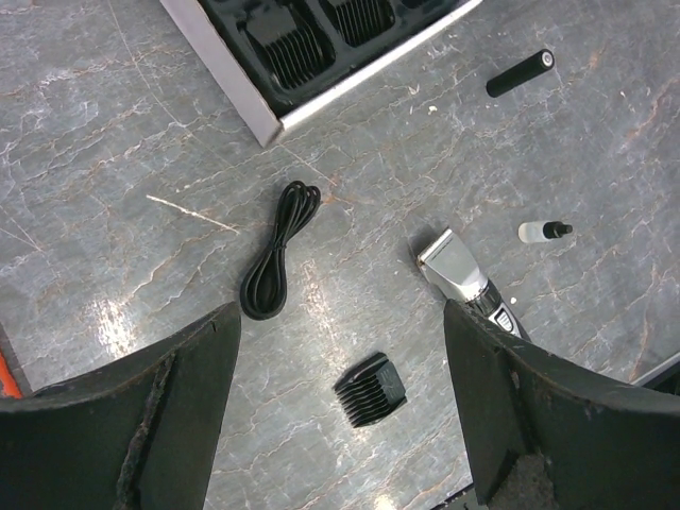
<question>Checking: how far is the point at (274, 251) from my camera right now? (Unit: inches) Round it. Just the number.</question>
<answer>12</answer>
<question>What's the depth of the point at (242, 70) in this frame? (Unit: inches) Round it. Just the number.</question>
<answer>11</answer>
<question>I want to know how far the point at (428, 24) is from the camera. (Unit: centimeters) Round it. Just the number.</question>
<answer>31</answer>
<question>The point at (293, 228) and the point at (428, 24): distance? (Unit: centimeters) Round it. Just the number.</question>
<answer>18</answer>
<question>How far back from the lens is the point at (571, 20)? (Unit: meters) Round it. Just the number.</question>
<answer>0.45</answer>
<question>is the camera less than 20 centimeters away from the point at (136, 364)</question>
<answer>yes</answer>
